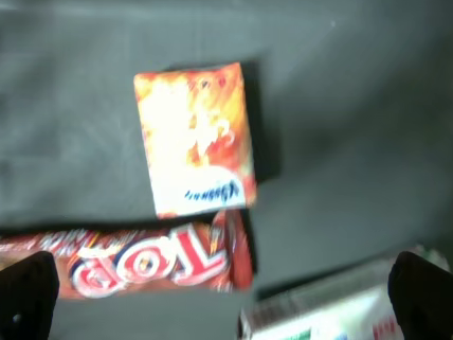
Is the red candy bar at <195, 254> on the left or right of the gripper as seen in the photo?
Relative to the gripper, the red candy bar at <195, 254> is on the left.
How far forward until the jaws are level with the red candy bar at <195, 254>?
The forward distance from the fingertips along the gripper's pointing direction to the red candy bar at <195, 254> is 0.072 metres.
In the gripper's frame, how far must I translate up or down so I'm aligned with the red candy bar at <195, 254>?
The up/down move of the end effector in its own frame that lines it up with the red candy bar at <195, 254> is 0.061 metres down.
